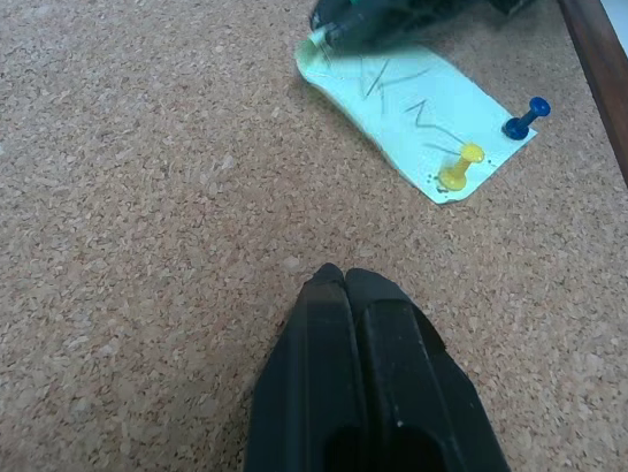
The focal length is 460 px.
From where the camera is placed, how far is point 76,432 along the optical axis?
0.08m

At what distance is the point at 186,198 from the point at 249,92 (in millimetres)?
45

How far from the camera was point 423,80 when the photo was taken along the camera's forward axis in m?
0.16

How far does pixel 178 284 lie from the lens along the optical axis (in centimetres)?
10.2

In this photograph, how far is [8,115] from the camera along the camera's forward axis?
0.411ft

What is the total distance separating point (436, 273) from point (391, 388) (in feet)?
0.18

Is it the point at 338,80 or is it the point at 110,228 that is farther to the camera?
the point at 338,80

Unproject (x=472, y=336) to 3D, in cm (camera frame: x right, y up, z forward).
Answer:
(3.6, -2.3, 10.3)

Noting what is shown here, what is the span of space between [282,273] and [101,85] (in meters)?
0.08

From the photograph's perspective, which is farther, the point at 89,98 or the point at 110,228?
the point at 89,98

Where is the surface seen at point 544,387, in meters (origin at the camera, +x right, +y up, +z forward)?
(0.051, -0.033, 0.099)

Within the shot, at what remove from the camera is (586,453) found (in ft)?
0.30

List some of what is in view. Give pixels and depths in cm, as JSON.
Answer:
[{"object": "green note", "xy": [418, 111], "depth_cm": 14.6}, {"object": "yellow pin", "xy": [459, 165], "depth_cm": 12.5}, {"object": "blue pin", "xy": [526, 118], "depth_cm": 13.7}]

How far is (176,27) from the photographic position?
0.516 feet

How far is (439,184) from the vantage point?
0.422 feet

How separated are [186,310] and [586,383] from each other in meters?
0.09

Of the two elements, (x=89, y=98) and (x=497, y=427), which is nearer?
(x=497, y=427)

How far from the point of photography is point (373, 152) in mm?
133
